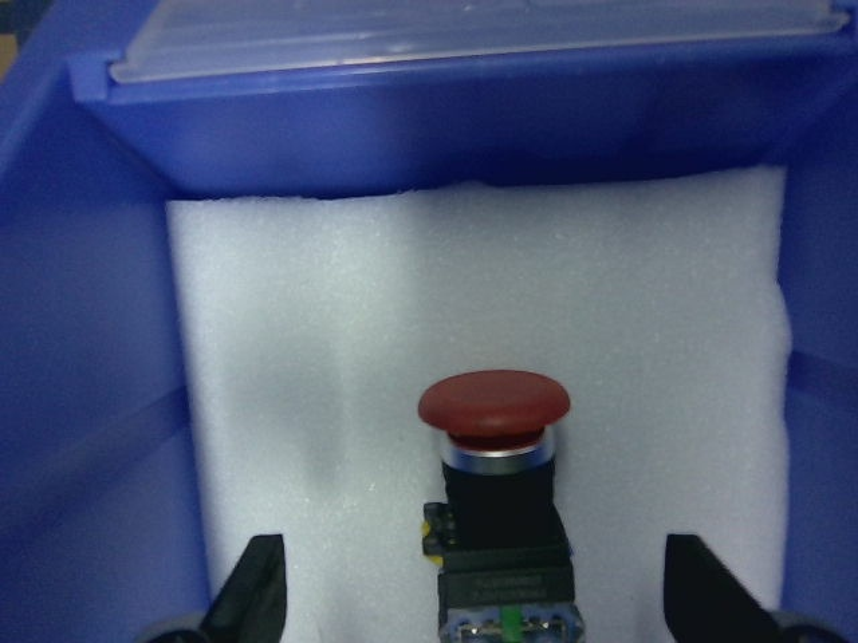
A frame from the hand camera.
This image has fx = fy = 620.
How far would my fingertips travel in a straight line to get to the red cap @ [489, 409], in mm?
Around 41 mm, I'd say.
